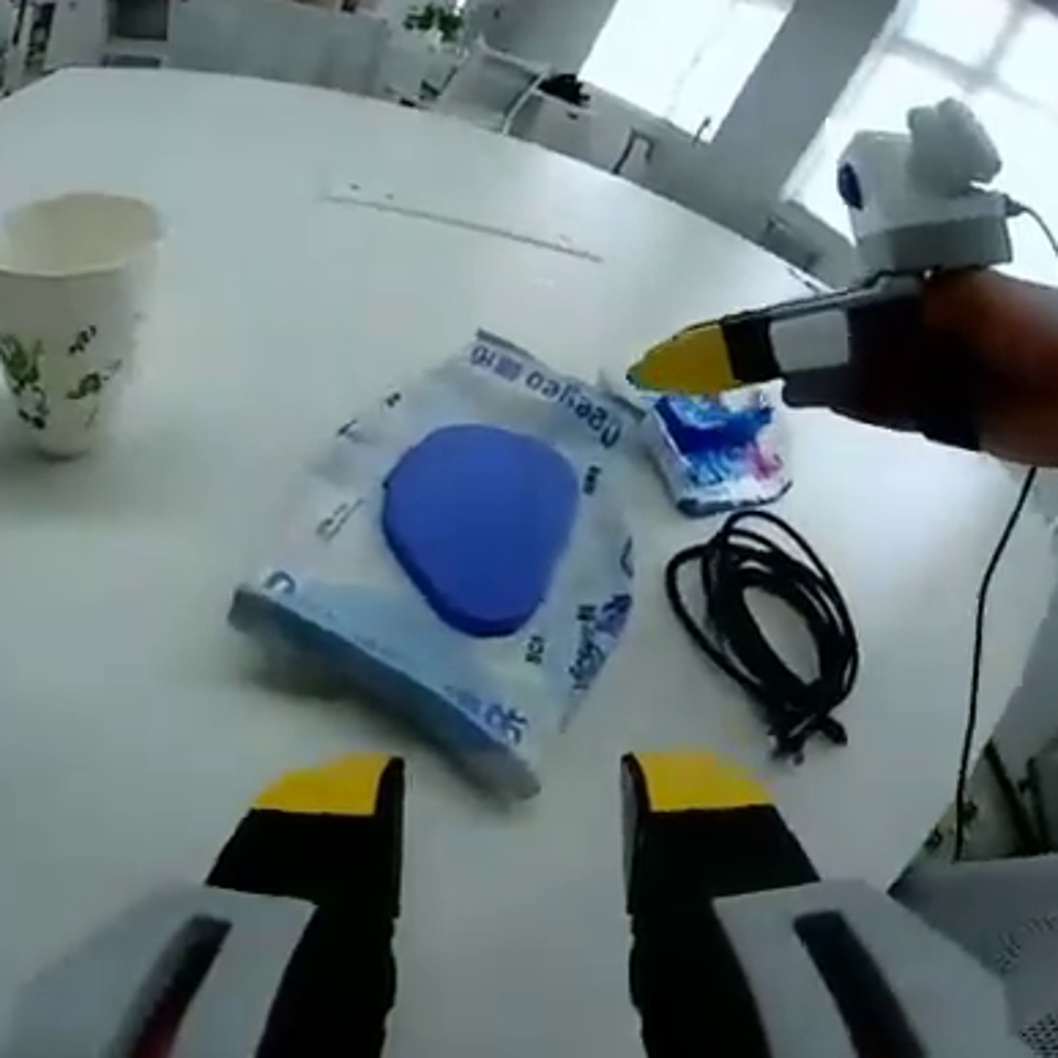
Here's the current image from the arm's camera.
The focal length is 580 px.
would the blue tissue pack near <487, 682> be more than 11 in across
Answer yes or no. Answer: no
